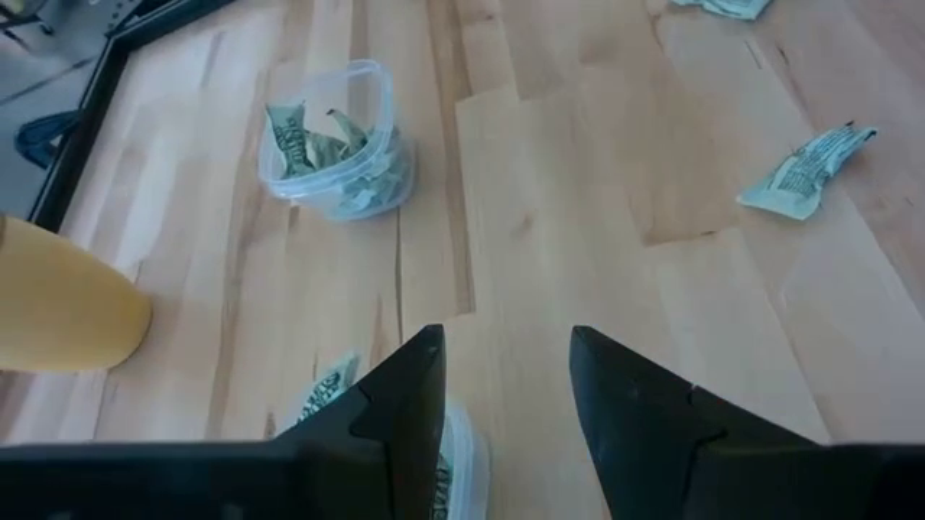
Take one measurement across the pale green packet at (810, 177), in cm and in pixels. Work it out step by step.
Real span ~ 5.9 cm
Edge pixels: (768, 210), (875, 129)
Apparent span = sqrt((875 - 768)**2 + (210 - 129)**2) = 134 px
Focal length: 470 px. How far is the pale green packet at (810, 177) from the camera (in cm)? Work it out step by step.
Distance from the camera = focal length * real span / apparent span = 470 * 5.9 / 134 = 20.7 cm
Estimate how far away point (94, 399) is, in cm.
32.0
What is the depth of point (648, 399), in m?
0.070
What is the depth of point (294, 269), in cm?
30.6
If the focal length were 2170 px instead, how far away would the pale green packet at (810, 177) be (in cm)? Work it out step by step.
Distance from the camera = focal length * real span / apparent span = 2170 * 5.9 / 134 = 95.5 cm
